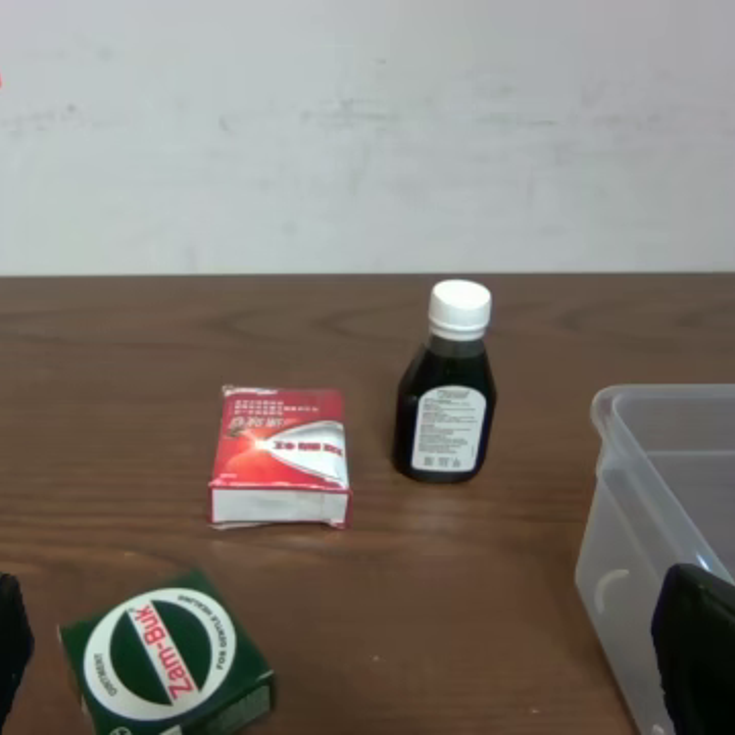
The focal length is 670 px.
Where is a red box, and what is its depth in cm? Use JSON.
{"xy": [282, 448], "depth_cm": 34.4}
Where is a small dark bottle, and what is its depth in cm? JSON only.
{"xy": [446, 388], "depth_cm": 34.1}
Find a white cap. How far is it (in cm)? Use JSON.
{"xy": [458, 299], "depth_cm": 32.5}
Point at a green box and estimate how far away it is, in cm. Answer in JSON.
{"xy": [172, 672], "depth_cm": 23.9}
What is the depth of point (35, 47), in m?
0.499
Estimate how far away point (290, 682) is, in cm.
26.5
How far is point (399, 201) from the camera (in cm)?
58.6
